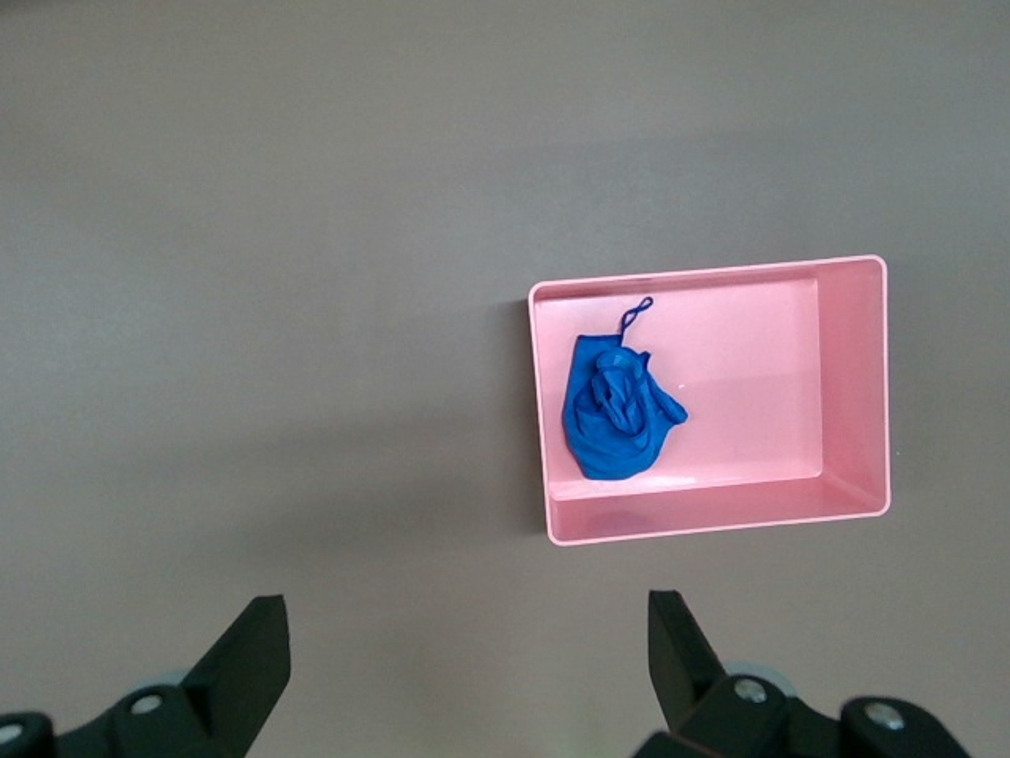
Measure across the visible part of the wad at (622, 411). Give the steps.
Actual size ≈ 14.5 cm
Edges: (599, 337), (641, 473)
Apparent size = √((641 − 599)² + (473 − 337)²) = 142 px
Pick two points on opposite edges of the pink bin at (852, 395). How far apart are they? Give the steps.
Actual size ≈ 33.1 cm
Edges: (539, 415), (887, 387)
Apparent size = √((887 − 539)² + (415 − 387)²) = 349 px
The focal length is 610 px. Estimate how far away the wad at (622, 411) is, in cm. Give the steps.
Distance from the camera = focal length × actual size / apparent size = 610 × 14.5 / 142 = 62.3 cm
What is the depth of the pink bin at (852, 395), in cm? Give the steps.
Distance from the camera = focal length × actual size / apparent size = 610 × 33.1 / 349 = 57.9 cm
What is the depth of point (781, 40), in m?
0.608
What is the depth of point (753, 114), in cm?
61.6
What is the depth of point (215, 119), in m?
0.607
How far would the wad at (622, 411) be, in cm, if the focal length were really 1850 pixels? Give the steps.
Distance from the camera = focal length × actual size / apparent size = 1850 × 14.5 / 142 = 188.9 cm
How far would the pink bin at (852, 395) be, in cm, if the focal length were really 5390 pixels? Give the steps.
Distance from the camera = focal length × actual size / apparent size = 5390 × 33.1 / 349 = 511.2 cm
